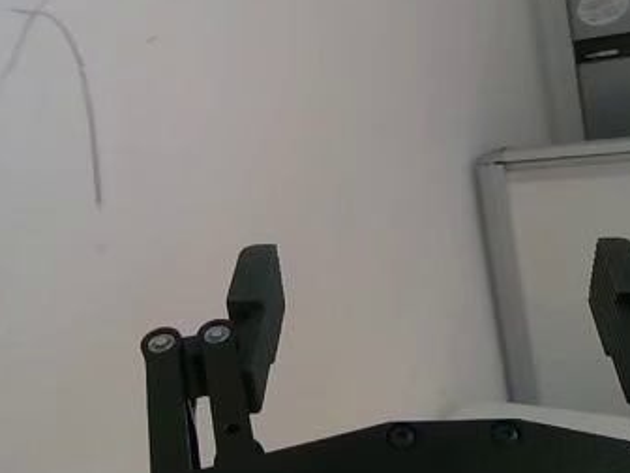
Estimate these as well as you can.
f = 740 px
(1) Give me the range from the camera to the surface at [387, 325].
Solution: roughly 63.6cm
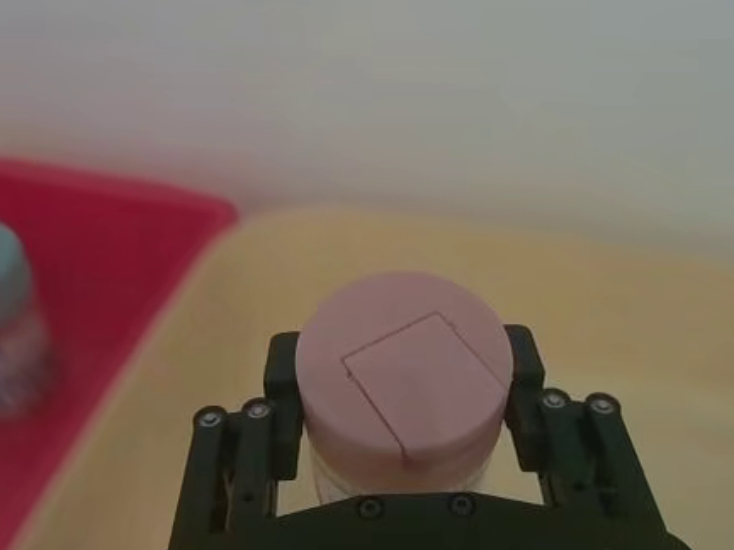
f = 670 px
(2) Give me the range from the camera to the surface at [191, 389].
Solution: roughly 27.5cm
